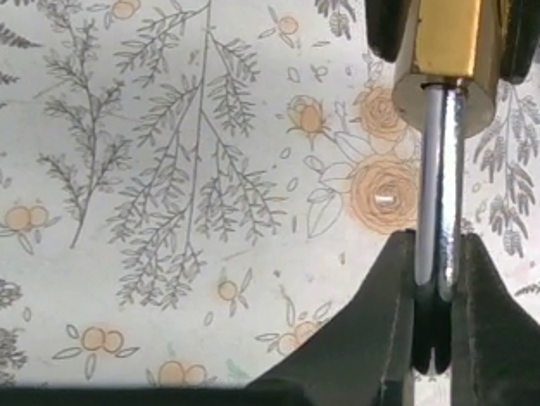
greater camera distance (the polished steel shackle seen at (444, 168), pixel (344, 7)): pixel (344, 7)
greater camera distance (pixel (378, 284), pixel (57, 332)): pixel (57, 332)
pixel (275, 330) z-depth: 35.4 centimeters
camera depth of pixel (237, 325): 35.3 centimeters
estimated depth of pixel (76, 183): 35.6 centimeters
spatial distance the polished steel shackle seen at (444, 168) to pixel (237, 325): 25.7 centimeters
distance pixel (378, 284) to pixel (76, 183): 26.4 centimeters
